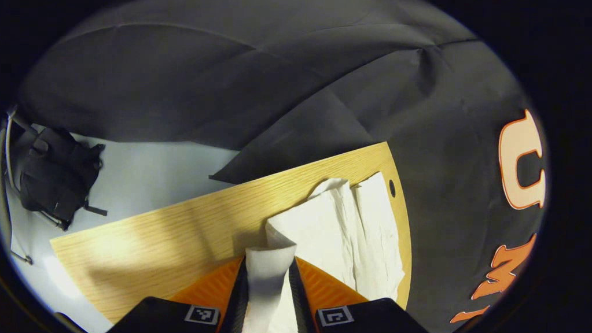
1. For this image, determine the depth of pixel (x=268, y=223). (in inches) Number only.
5.6
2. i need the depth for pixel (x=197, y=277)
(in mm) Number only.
88
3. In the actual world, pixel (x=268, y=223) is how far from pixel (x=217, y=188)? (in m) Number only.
0.821
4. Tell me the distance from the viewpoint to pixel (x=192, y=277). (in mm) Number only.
86
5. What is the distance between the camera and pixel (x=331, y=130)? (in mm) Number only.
616
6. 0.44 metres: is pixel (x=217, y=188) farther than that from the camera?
yep
